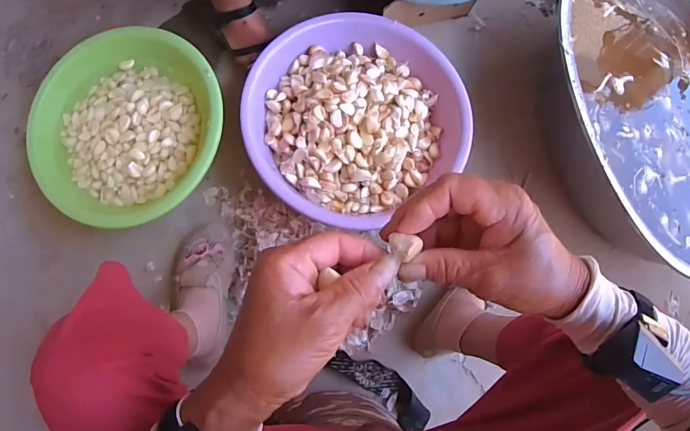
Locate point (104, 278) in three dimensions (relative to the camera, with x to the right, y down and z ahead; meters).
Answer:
(-0.242, 0.073, 0.387)

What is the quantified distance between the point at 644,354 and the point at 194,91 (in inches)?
27.77

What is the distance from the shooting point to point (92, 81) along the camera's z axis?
646 millimetres

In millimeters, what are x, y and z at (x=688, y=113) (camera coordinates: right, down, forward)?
(759, -182, 707)

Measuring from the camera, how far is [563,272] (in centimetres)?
23.7

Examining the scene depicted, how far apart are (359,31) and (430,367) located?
60.1 centimetres

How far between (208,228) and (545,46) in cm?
81.5

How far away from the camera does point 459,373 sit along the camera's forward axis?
710mm

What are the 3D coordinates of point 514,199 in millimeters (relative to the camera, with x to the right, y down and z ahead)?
(97, -7, 235)

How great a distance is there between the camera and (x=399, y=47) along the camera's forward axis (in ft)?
2.336

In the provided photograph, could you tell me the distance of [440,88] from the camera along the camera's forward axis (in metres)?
0.708

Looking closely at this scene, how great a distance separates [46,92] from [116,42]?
15.8 cm

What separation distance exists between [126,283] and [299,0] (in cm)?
64.4

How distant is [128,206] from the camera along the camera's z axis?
0.634 m

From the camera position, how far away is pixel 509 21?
86.5 cm

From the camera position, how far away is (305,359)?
21.3cm

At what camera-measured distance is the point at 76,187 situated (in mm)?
609
